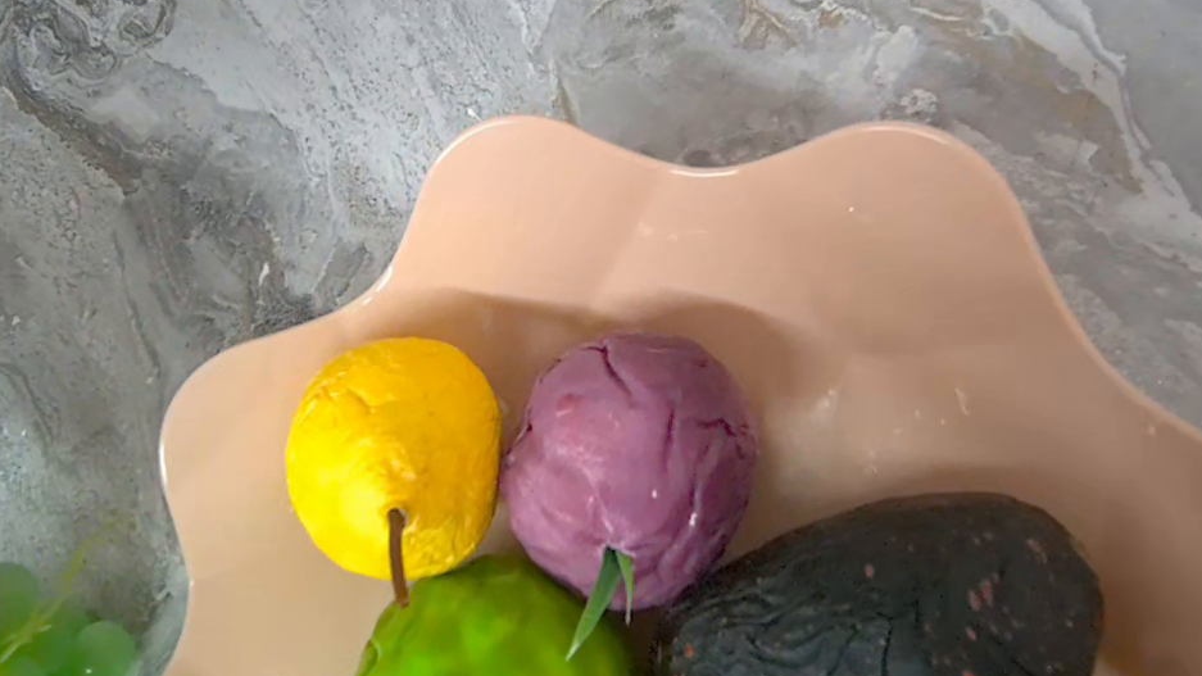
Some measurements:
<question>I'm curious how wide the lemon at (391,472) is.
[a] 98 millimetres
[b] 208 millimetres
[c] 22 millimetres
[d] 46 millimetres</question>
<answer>d</answer>
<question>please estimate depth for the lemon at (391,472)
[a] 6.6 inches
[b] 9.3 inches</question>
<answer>a</answer>
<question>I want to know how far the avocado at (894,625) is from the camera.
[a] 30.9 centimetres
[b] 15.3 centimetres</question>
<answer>b</answer>
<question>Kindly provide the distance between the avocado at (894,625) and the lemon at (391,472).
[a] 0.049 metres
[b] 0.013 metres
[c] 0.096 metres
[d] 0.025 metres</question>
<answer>c</answer>
